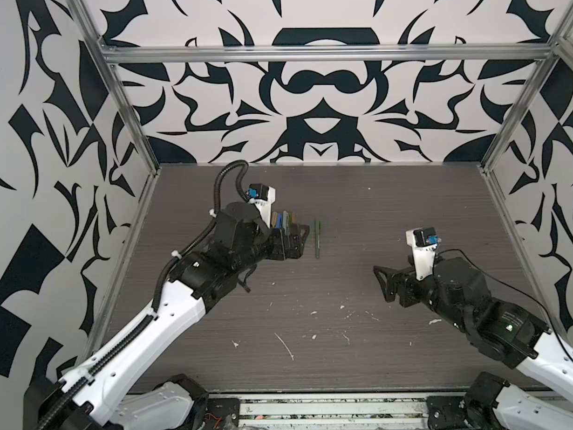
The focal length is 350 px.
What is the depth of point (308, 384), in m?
0.796
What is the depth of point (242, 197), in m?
0.651
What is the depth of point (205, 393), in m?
0.673
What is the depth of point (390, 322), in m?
0.889
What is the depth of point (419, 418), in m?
0.762
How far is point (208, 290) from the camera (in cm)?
52.1
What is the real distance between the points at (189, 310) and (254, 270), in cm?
19.9
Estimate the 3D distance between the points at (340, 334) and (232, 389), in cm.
28.0
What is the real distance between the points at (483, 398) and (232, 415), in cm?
50.0
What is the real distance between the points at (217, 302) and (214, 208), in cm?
14.8
